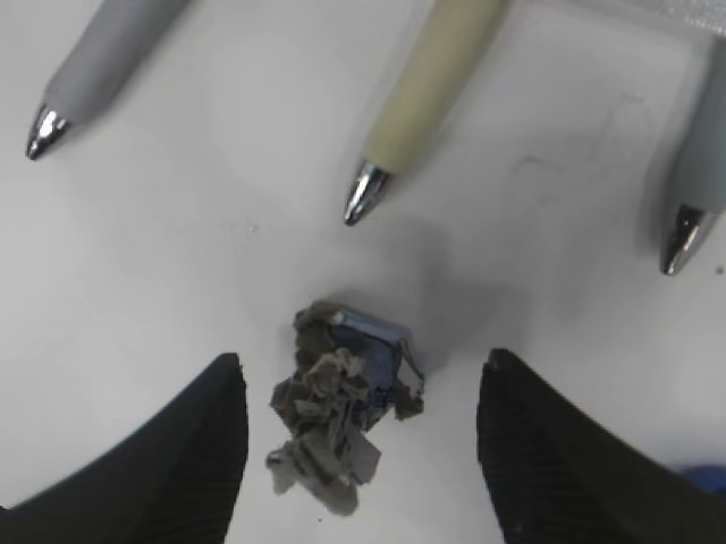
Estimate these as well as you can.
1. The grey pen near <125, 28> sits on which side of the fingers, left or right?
left
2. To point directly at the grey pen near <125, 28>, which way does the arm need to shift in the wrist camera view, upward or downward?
up
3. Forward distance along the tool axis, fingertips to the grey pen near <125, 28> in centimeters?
2.3 cm
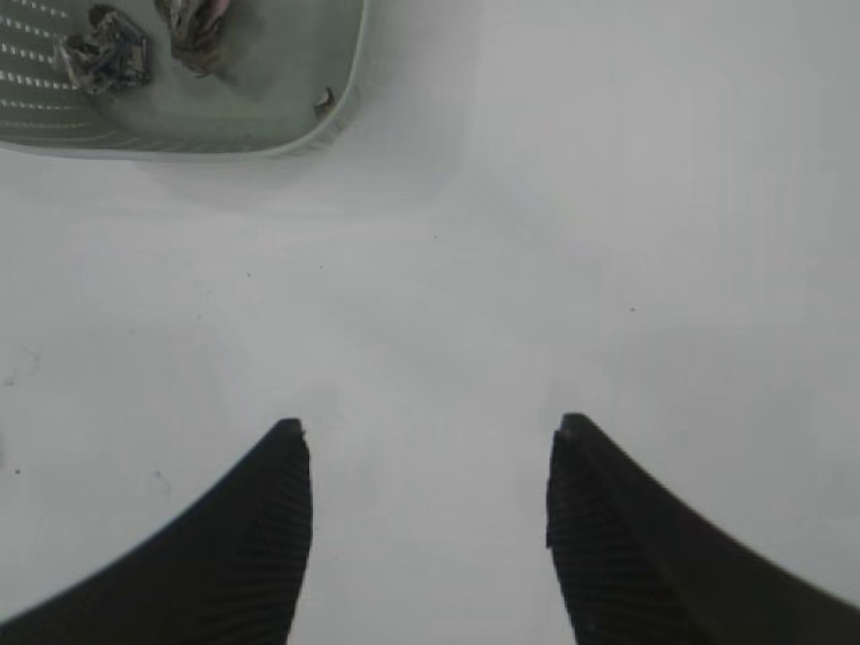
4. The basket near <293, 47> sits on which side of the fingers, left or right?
left
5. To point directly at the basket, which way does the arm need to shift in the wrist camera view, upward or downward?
up
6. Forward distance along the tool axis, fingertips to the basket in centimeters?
22.4 cm
